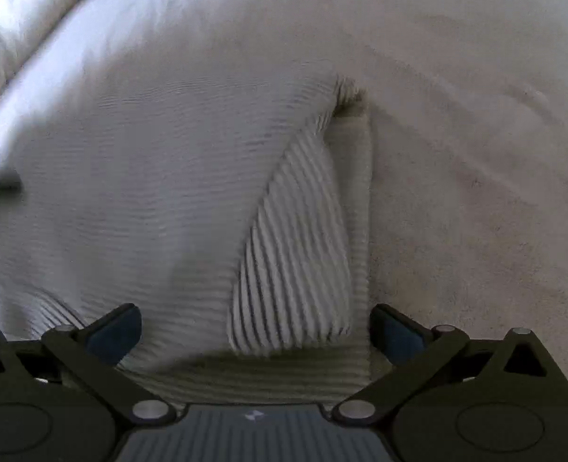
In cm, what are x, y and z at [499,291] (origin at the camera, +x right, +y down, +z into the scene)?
(10.4, 2.9, 14.5)

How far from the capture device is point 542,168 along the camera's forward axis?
0.163 metres

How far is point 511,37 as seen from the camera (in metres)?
0.213

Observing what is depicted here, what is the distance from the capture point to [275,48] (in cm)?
26.1

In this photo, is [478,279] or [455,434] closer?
[455,434]

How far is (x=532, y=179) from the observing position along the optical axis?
0.531ft

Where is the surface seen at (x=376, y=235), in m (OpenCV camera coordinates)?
(0.047, 0.002, 0.173)

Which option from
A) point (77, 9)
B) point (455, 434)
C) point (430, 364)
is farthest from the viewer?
point (77, 9)

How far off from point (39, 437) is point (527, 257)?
0.197m

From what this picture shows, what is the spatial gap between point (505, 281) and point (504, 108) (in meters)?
0.116

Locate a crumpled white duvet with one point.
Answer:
(13, 24)

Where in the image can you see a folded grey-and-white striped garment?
(174, 198)

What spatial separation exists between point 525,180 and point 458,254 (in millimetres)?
64

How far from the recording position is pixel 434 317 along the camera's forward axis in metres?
0.149

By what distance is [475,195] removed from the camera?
16.8 centimetres

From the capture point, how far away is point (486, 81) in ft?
0.652

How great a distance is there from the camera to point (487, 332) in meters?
0.139

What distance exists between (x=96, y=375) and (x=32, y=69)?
56.8 cm

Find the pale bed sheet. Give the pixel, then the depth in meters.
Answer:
[484,94], 0.195 meters

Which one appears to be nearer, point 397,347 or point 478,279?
point 397,347
